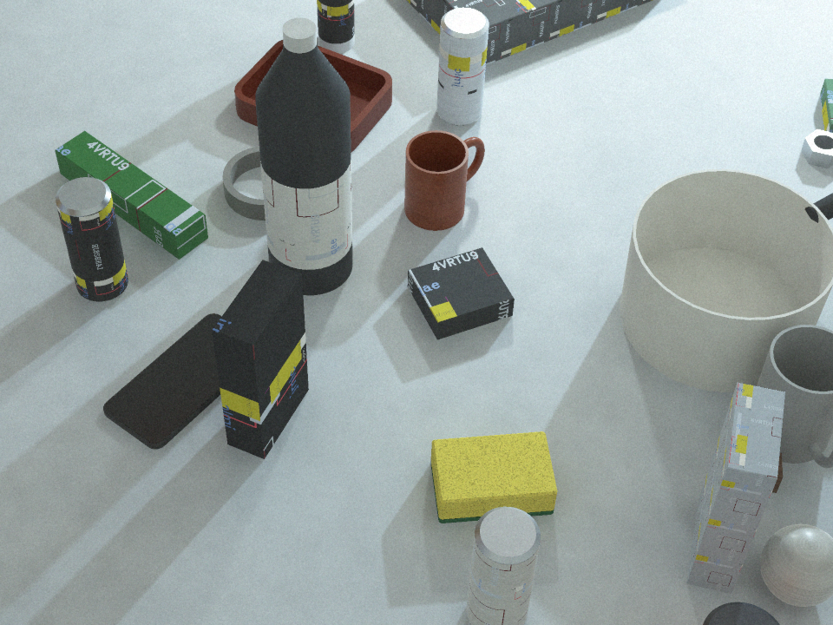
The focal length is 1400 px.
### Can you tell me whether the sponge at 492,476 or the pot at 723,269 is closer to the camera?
That would be the sponge.

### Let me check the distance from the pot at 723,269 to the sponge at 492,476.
Straight line: 39 centimetres.

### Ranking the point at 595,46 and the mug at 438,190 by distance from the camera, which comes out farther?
The farther one is the point at 595,46.

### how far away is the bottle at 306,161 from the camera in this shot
Looks like 130 centimetres.

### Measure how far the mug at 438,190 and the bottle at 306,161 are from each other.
Somewhere around 21 centimetres.

